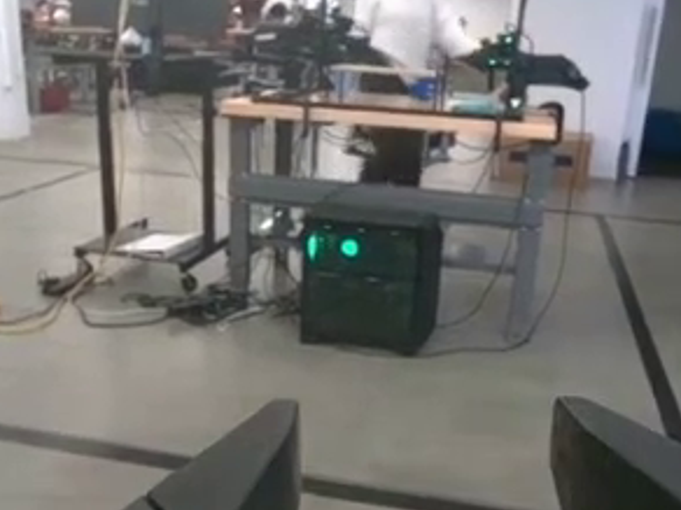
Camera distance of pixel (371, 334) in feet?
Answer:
9.1 ft
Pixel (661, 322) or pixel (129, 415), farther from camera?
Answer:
pixel (661, 322)
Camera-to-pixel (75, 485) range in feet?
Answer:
6.2 ft
